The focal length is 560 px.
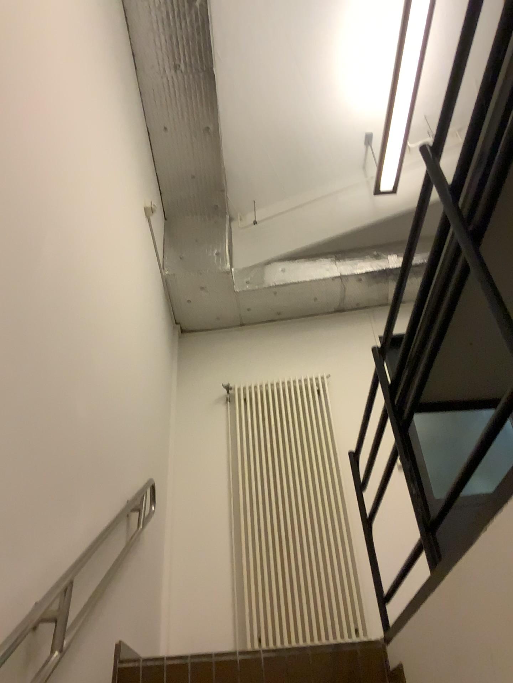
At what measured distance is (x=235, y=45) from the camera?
4.16 meters

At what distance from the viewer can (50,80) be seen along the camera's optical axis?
6.81ft

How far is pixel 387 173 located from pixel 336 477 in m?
2.25

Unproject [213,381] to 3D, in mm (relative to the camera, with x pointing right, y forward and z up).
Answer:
(-351, 4766, -396)

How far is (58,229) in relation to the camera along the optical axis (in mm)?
2053

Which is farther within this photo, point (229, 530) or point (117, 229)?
point (229, 530)

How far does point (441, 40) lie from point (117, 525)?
397 centimetres

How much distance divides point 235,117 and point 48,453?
3553mm

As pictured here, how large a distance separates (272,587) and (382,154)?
3.08 m

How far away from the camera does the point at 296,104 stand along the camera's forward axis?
4.55 metres

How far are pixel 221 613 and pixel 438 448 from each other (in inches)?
79.2

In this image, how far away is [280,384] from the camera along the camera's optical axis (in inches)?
181

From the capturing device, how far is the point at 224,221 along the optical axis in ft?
16.1

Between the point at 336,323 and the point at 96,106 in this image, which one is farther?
the point at 336,323

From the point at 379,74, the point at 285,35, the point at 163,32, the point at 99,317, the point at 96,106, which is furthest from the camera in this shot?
the point at 379,74

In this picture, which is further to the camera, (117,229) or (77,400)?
(117,229)

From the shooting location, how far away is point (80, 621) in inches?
79.4

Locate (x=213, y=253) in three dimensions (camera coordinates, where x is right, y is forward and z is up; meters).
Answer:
(-0.34, 4.68, 0.67)

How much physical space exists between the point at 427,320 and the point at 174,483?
9.68ft

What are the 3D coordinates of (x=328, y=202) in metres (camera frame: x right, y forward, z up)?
(0.64, 4.91, 1.15)

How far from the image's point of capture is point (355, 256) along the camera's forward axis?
476 cm

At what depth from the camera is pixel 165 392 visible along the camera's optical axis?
4727mm

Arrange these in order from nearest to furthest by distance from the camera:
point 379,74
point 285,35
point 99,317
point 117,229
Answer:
point 99,317 → point 117,229 → point 285,35 → point 379,74
